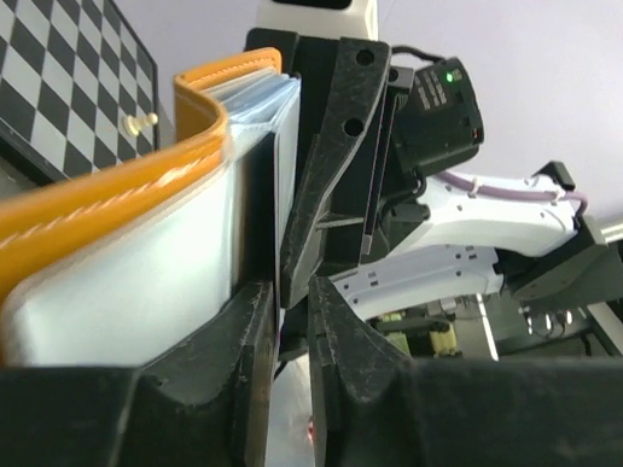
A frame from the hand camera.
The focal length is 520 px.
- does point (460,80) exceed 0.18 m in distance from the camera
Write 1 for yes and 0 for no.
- 1
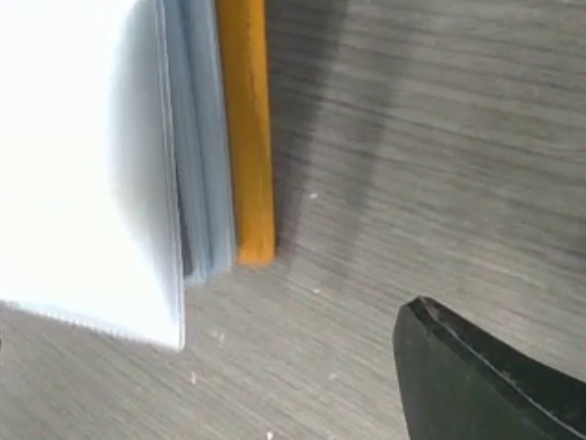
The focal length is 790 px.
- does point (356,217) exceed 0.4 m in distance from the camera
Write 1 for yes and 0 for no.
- 0
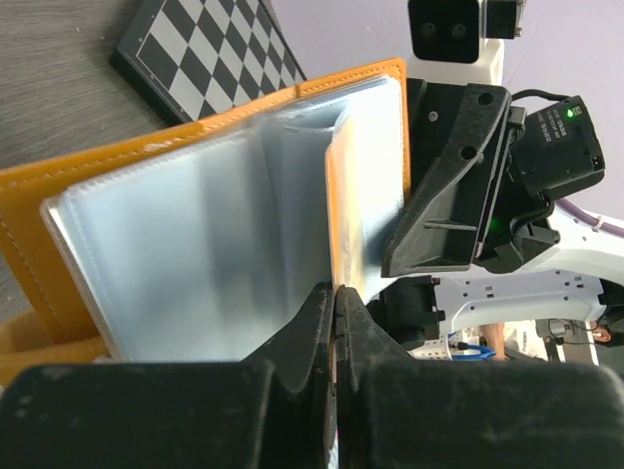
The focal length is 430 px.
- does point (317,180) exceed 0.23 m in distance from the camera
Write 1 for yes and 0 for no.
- 0
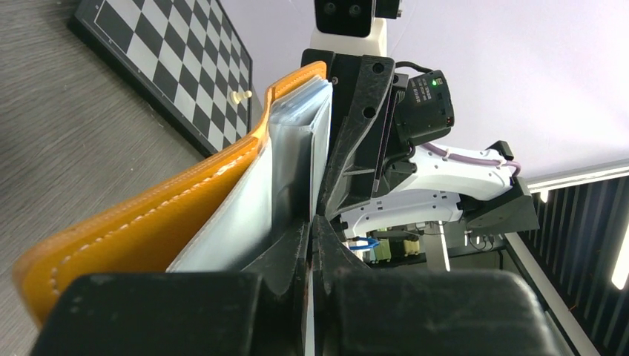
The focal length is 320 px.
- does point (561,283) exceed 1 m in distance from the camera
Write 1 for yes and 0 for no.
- 1
